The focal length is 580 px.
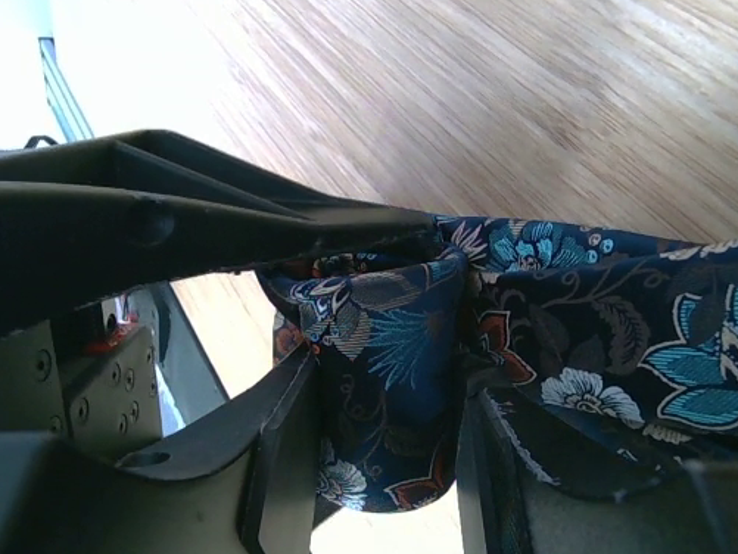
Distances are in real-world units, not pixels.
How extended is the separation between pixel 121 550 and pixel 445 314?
3.43 inches

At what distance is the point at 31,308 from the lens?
0.080 meters

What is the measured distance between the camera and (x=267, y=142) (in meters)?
0.237

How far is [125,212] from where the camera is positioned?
9.4 cm

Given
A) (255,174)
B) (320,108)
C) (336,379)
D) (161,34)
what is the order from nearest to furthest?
(336,379) → (255,174) → (320,108) → (161,34)

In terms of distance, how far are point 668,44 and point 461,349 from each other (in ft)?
0.244

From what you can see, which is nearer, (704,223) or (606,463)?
(606,463)

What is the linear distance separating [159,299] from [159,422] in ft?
0.909

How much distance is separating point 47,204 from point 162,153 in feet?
0.230

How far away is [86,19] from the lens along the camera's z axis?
0.451 m

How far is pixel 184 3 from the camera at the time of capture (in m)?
0.279

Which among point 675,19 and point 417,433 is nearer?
point 675,19

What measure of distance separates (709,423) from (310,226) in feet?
0.272

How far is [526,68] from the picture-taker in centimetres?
12.3

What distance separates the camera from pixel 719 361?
0.294ft

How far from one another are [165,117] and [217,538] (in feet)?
1.074

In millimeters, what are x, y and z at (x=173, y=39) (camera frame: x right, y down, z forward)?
(-100, -122, 301)

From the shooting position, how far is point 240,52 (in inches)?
9.42

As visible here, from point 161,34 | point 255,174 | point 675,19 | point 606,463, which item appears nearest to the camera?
point 606,463

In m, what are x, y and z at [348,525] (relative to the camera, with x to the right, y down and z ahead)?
(-0.009, 0.111, 0.257)

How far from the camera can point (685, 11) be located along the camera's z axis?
94 millimetres

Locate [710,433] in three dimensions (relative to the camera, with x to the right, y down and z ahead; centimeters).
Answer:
(5.7, 2.6, 9.3)

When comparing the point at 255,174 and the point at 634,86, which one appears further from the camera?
the point at 255,174
